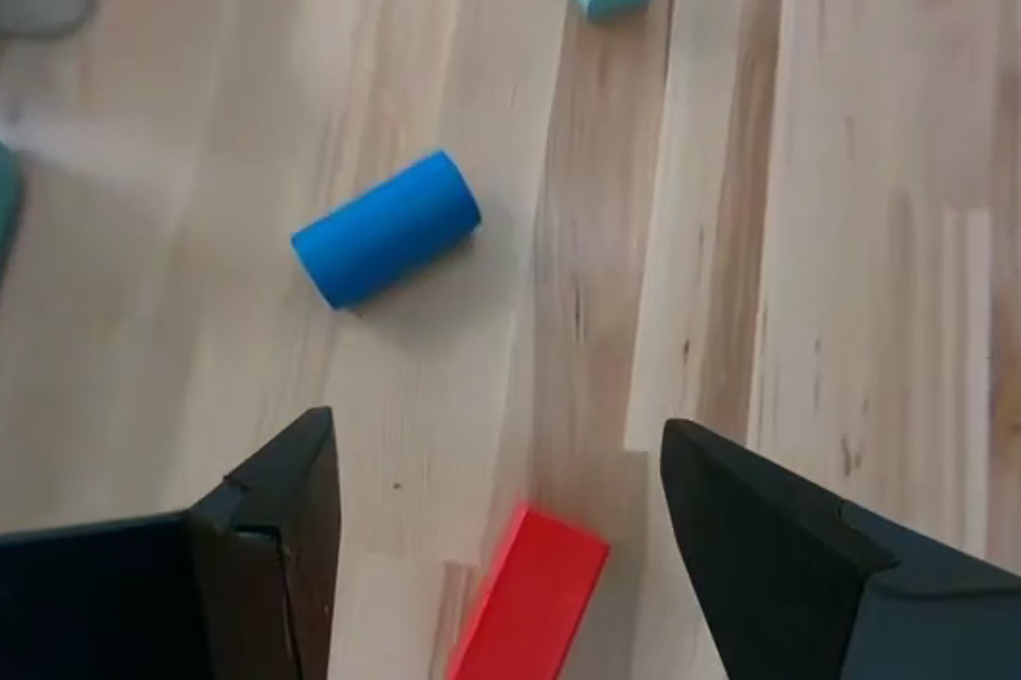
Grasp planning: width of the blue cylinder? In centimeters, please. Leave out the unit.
3.2
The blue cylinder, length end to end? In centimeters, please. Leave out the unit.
6.0
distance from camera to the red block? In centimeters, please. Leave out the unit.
18.9
